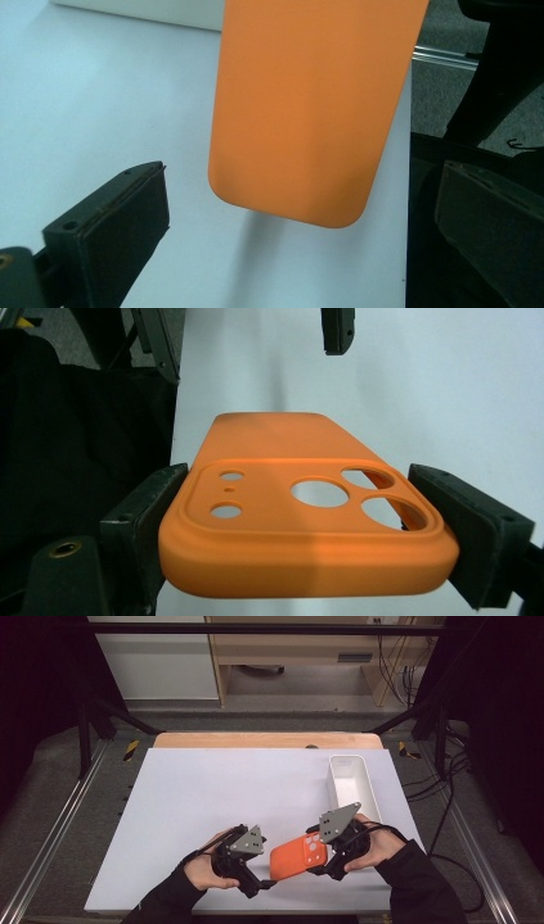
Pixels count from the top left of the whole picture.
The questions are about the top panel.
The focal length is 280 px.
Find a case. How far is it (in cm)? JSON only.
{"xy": [308, 109], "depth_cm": 11.3}
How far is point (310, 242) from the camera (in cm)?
17.8
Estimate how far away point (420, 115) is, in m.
0.958
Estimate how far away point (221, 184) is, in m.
0.131
